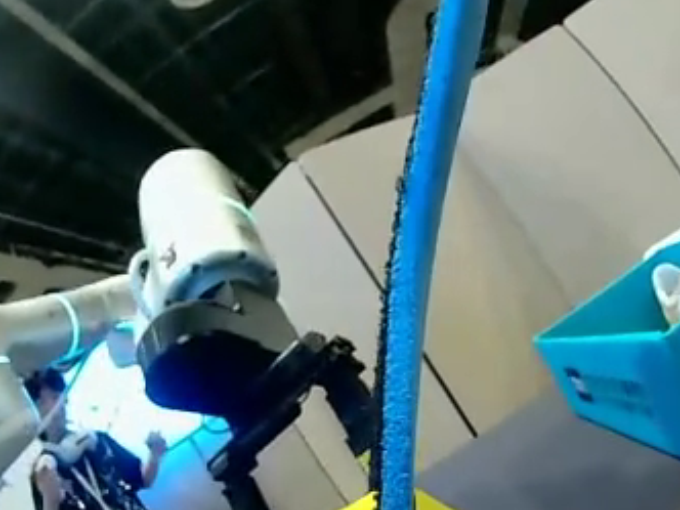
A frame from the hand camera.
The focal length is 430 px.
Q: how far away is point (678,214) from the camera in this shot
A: 147.8 centimeters
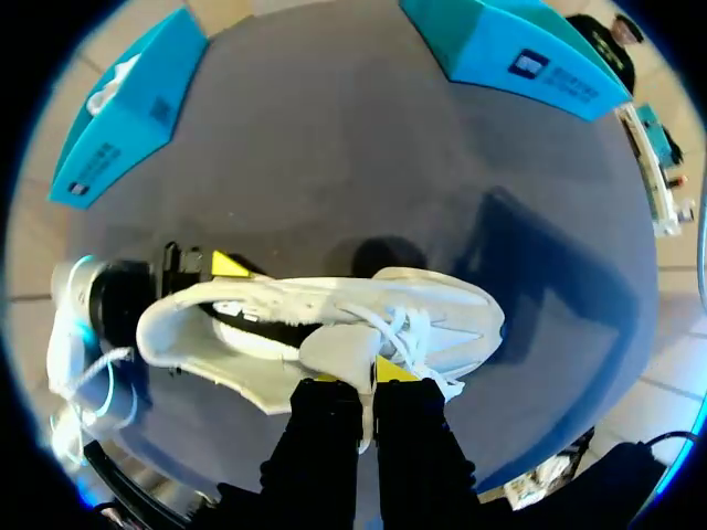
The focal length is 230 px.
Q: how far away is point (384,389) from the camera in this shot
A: 8.6 centimeters
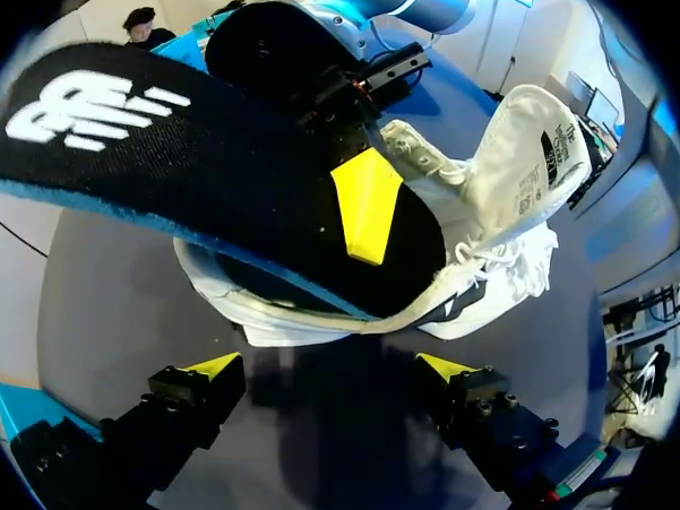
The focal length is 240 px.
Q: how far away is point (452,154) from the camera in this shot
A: 26.5 centimeters
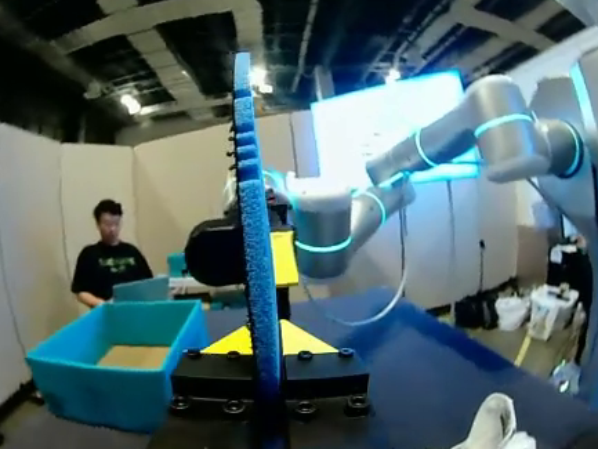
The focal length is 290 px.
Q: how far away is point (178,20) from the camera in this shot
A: 317.5 centimeters
